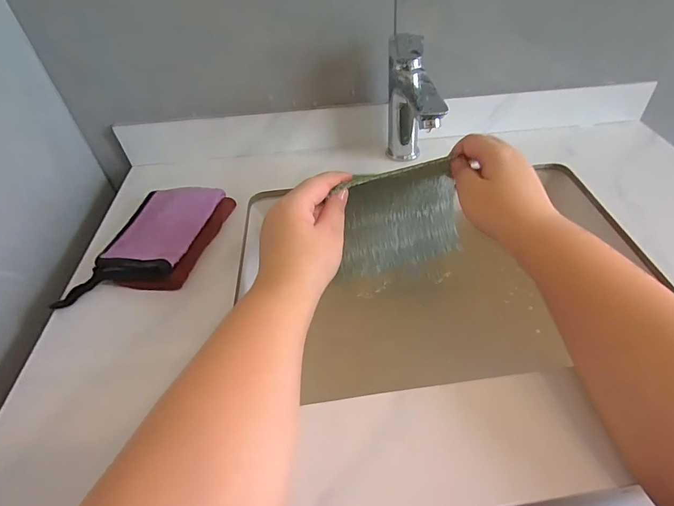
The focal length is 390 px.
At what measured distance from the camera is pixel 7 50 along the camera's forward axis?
0.463 meters

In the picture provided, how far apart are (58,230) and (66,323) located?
0.153 meters

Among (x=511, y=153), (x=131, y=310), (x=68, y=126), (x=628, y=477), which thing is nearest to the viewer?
(x=628, y=477)

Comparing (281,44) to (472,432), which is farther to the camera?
(281,44)

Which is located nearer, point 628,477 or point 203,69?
point 628,477

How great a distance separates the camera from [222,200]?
507mm

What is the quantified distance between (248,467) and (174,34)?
51.8cm

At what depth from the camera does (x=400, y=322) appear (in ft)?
1.602

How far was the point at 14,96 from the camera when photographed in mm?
463

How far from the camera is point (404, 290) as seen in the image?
49.4 centimetres

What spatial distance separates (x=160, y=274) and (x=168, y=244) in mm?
43

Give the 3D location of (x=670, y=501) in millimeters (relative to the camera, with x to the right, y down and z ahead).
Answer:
(216, 161, 234)

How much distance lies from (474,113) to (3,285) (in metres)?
0.631

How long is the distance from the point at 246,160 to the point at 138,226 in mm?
193

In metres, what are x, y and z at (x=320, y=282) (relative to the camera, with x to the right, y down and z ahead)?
(-0.014, 0.026, 0.353)

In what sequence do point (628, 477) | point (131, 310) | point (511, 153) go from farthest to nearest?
point (131, 310) → point (511, 153) → point (628, 477)

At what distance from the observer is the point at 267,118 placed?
1.953ft

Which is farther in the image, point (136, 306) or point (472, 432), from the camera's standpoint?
point (136, 306)

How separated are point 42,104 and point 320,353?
1.470 ft

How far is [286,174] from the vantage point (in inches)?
22.21

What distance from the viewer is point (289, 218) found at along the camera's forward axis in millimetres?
360

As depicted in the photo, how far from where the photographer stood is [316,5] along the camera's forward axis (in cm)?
48.5

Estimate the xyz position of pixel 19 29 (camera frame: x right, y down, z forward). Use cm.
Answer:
(-35.8, -25.4, 48.4)
